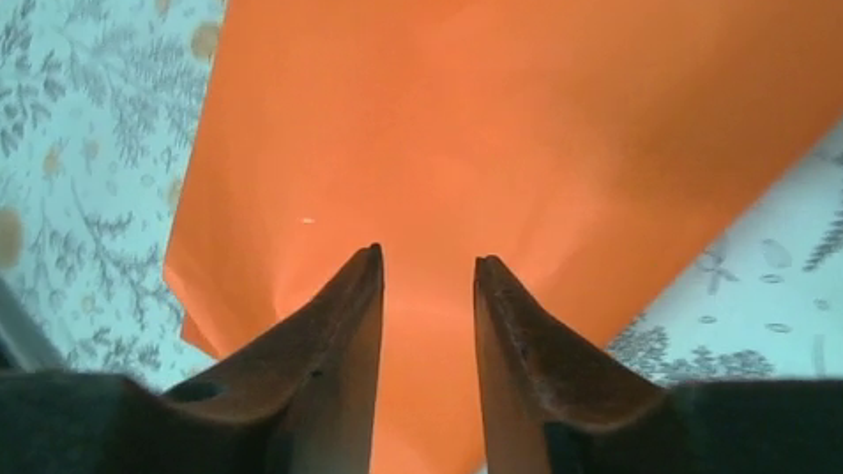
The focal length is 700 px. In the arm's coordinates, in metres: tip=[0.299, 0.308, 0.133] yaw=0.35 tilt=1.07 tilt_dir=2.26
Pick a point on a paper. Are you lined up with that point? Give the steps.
Paper: at (573, 23)
Spot straight below the gripper: (558, 265)
Error right in the picture ≈ 0.010 m
Error up in the picture ≈ 0.072 m
Picture right, in the arm's axes = (cos(yaw), sin(yaw)) = (cos(0.35), sin(0.35)) = (0.939, 0.343)
Picture up, in the arm's axes = (-sin(yaw), cos(yaw)) = (-0.343, 0.939)
Move = error right × picture right + error up × picture up = 0.010 × (0.939, 0.343) + 0.072 × (-0.343, 0.939) = (-0.015, 0.071) m
Target = tip + move = (0.299, 0.308) + (-0.015, 0.071) = (0.284, 0.379) m
Distance to move = √((-0.015)² + 0.071²) = 0.073 m
Lined up (within 0.02 m)? 0.073 ≥ 0.02, so no
